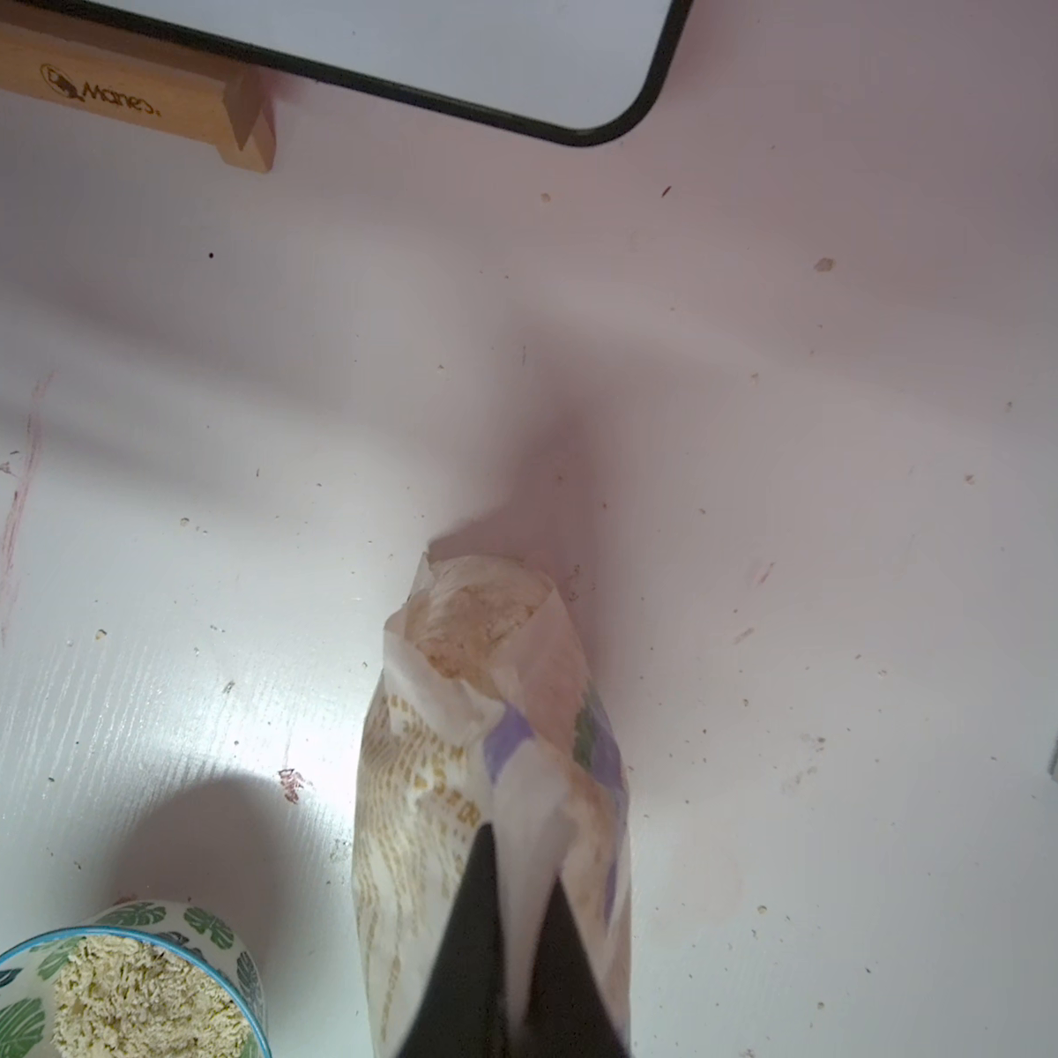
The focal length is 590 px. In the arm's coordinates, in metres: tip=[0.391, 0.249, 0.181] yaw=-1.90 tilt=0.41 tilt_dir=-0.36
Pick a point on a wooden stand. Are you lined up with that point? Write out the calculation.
Wooden stand: at (50, 56)
Spot straight below the gripper: (500, 621)
Error right in the image: about -0.144 m
Error up in the image: about 0.180 m
Image right, in the arm's axes = (cos(yaw), sin(yaw)) = (cos(-1.90), sin(-1.90)) = (-0.323, -0.946)
Image up, in the arm's axes = (-sin(yaw), cos(yaw)) = (0.946, -0.323)
Move = error right * image right + error up * image up = -0.144 * (-0.323, -0.946) + 0.180 * (0.946, -0.323) = (0.217, 0.078) m
New position = tip + move = (0.391, 0.249) + (0.217, 0.078) = (0.608, 0.327) m
Length of the move = sqrt(0.217^2 + 0.078^2) = 0.231 m
Lined up (within 0.02 m)? 0.231 >= 0.02, so no
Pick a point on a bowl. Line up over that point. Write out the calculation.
Bowl: at (3, 1011)
Spot straight below the gripper: (500, 621)
Error right in the image: about -0.192 m
Error up in the image: about -0.135 m
Image right, in the arm's axes = (cos(yaw), sin(yaw)) = (cos(-1.90), sin(-1.90)) = (-0.323, -0.946)
Image up, in the arm's axes = (-sin(yaw), cos(yaw)) = (0.946, -0.323)
Move = error right * image right + error up * image up = -0.192 * (-0.323, -0.946) + (-0.135) * (0.946, -0.323) = (-0.066, 0.225) m
New position = tip + move = (0.391, 0.249) + (-0.066, 0.225) = (0.325, 0.474) m
Length of the move = sqrt((-0.066)^2 + 0.225^2) = 0.234 m
Lined up before the move (within 0.02 m)? 0.234 >= 0.02, so no
